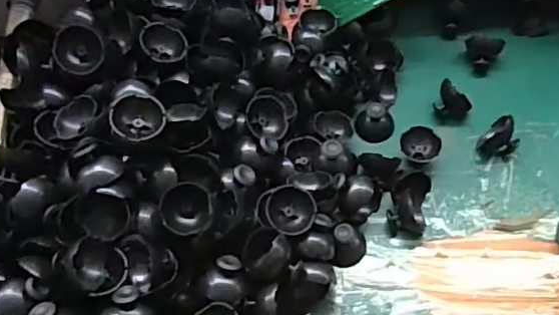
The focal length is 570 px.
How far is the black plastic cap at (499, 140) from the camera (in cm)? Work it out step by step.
Opposite edges: (503, 115), (503, 159)
Actual span ≈ 2.9 cm
Apparent span = 159 - 115 = 44 px
Depth = focal length * actual span / apparent span = 570 * 2.9 / 44 = 37.6 cm
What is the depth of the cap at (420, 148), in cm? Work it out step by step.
Opposite edges: (400, 145), (441, 145)
Actual span ≈ 2.7 cm
Apparent span = 441 - 400 = 41 px
Depth = focal length * actual span / apparent span = 570 * 2.7 / 41 = 37.5 cm
